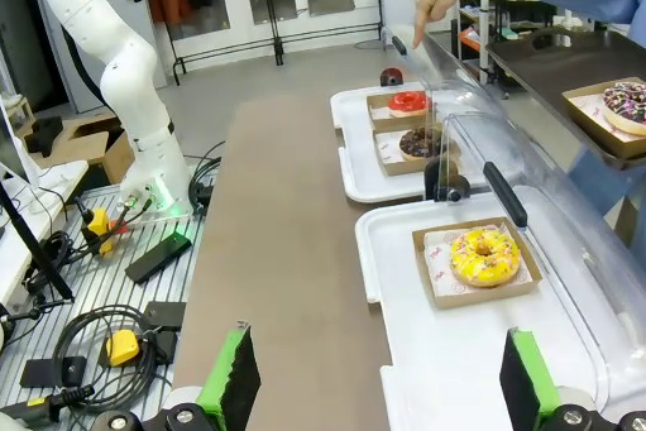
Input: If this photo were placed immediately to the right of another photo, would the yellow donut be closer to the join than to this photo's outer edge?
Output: No.
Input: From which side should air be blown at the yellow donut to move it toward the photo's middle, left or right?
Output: Right.
